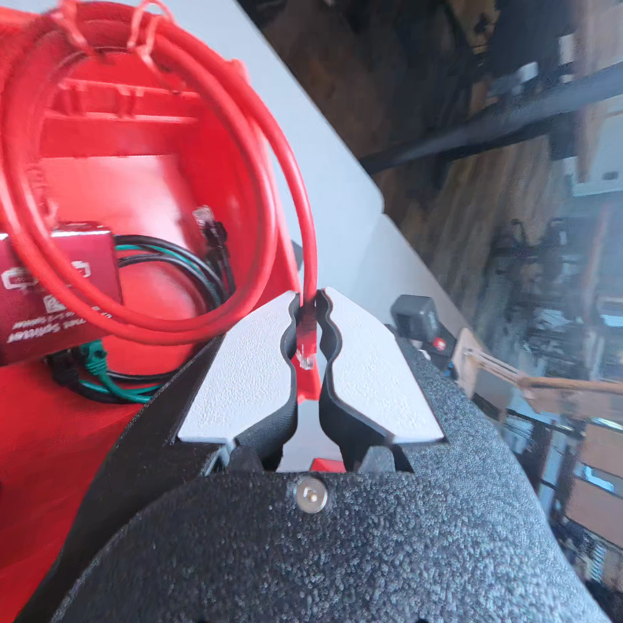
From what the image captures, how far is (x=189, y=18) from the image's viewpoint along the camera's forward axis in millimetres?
203

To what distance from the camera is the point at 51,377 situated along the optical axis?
17.2 cm

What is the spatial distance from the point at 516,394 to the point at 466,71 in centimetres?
236.2

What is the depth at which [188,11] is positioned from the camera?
201mm

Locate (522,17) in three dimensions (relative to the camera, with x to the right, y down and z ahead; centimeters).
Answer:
(100.7, -140.3, 124.6)

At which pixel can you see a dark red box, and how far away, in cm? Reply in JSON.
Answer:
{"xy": [97, 257], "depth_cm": 13.0}

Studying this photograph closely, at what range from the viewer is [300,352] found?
139 mm

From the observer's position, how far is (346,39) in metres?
1.17

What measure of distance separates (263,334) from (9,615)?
0.544 feet

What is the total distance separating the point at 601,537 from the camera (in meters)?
1.37

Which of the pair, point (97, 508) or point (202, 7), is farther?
point (202, 7)

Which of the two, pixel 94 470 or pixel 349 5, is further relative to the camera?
pixel 349 5

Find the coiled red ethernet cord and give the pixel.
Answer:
(236, 189)

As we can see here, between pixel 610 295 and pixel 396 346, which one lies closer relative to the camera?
pixel 396 346

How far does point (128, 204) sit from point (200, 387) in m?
0.18

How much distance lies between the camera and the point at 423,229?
180.9 cm

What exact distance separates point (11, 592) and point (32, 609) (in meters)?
0.15

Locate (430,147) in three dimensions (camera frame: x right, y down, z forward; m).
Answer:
(0.146, -0.202, 0.321)

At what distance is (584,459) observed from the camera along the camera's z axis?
4.744 feet
